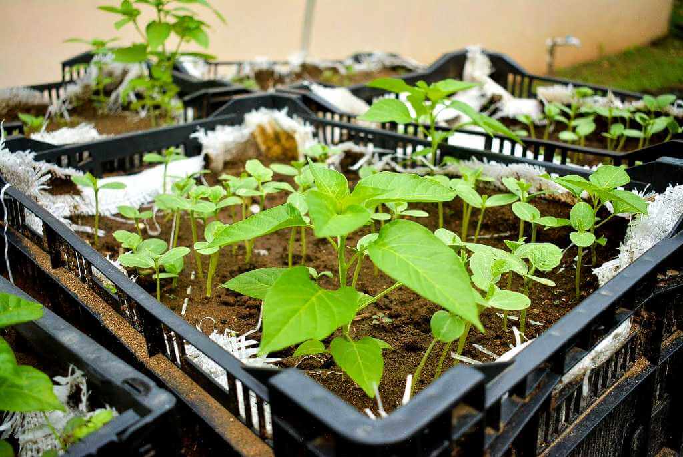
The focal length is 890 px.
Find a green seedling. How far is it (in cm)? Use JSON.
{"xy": [344, 301], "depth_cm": 57.5}
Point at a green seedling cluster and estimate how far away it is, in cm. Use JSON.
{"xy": [428, 109], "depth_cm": 92.4}
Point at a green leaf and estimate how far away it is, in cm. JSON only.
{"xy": [425, 266], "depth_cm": 54.4}
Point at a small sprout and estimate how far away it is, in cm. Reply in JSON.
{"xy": [96, 190], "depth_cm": 82.9}
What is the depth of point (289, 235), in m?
0.932
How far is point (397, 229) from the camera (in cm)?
58.2
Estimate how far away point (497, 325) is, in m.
0.740
